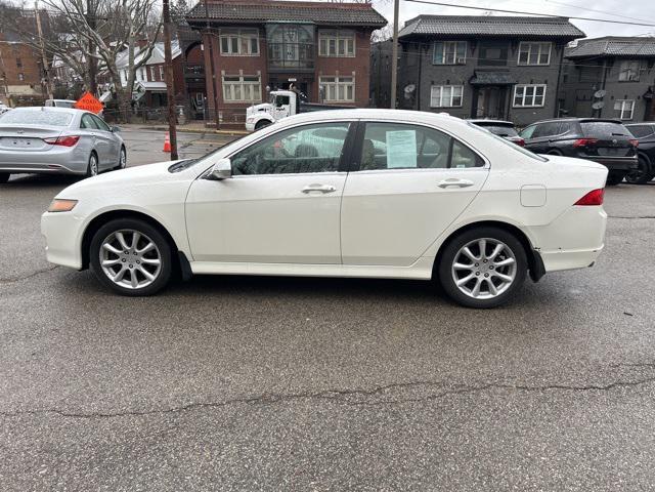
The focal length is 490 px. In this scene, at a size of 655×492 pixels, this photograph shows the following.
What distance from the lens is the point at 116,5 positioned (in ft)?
129

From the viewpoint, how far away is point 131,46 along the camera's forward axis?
3962 cm

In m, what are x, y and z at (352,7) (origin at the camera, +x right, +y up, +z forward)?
(1.89, 17.91, 37.00)

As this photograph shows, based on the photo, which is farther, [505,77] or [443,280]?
[505,77]

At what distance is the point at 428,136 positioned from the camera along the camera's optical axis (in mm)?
4215

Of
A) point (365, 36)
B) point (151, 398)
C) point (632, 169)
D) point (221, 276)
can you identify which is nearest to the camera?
point (151, 398)

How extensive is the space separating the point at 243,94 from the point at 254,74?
1741mm

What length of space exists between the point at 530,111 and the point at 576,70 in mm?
8290

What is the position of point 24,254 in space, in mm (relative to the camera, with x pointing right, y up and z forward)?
(-3513, -101, 5691)

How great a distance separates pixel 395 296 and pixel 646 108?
45.8 m

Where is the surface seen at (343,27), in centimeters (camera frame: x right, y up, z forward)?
(118, 1628, 3662)

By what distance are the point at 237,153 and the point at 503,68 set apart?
3869 centimetres

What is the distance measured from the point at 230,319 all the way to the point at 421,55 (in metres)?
37.3

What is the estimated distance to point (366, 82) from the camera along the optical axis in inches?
1496

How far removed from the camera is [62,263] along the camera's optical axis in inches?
176

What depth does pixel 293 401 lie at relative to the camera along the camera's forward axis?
2.94 metres

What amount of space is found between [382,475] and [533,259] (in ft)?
8.59

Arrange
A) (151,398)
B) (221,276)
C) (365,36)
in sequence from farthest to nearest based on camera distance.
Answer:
(365,36), (221,276), (151,398)

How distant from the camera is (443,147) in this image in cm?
421

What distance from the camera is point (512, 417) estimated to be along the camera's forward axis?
110 inches

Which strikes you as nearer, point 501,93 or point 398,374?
point 398,374

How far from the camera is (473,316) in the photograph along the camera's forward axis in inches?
165

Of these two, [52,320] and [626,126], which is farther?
[626,126]
